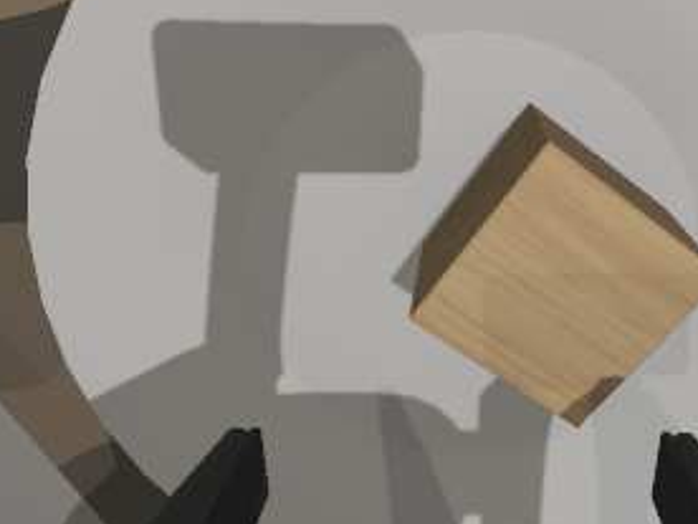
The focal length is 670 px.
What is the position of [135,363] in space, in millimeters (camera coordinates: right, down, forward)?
(-59, 29, 203)

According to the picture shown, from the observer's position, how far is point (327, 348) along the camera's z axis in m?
0.207

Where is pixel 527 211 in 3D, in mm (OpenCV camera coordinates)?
(36, -10, 132)

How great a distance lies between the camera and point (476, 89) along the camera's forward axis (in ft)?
0.562

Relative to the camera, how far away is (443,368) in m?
0.203

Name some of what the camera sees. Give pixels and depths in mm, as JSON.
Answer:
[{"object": "block", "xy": [557, 272], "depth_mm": 135}, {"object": "plate", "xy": [370, 99], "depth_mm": 177}]

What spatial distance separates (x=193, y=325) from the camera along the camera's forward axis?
0.205 meters

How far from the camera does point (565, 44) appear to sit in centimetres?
16.3

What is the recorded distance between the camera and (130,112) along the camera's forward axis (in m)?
0.177

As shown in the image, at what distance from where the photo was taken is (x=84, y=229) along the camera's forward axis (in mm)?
188

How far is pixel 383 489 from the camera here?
21.8 centimetres
